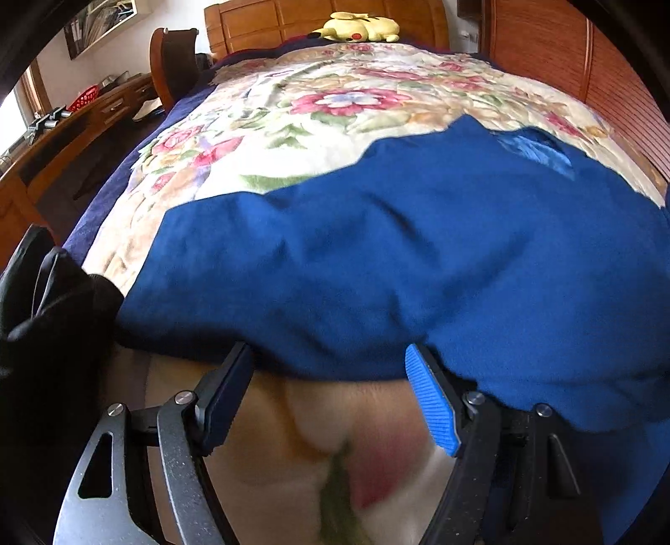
<question>Find the depth of the surface at column 296, row 251.</question>
<answer>roughly 0.135 meters</answer>
<question>Find the depth of the surface at column 299, row 192.</question>
<answer>roughly 0.166 meters</answer>
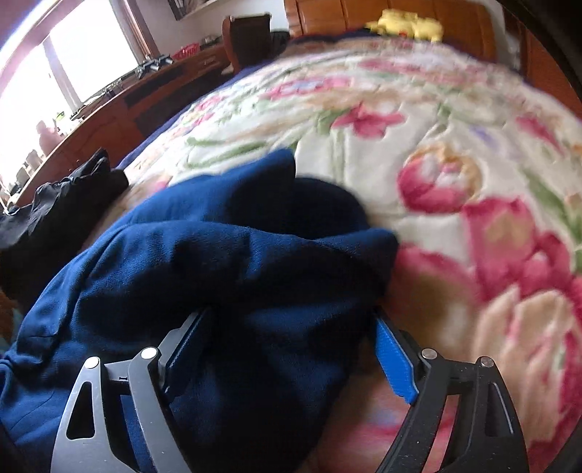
<question>Find the depth of the surface at column 281, row 122.</question>
<answer>roughly 0.351 meters</answer>
<question>Find the depth of the surface at column 404, row 409.</question>
<answer>roughly 0.094 meters</answer>
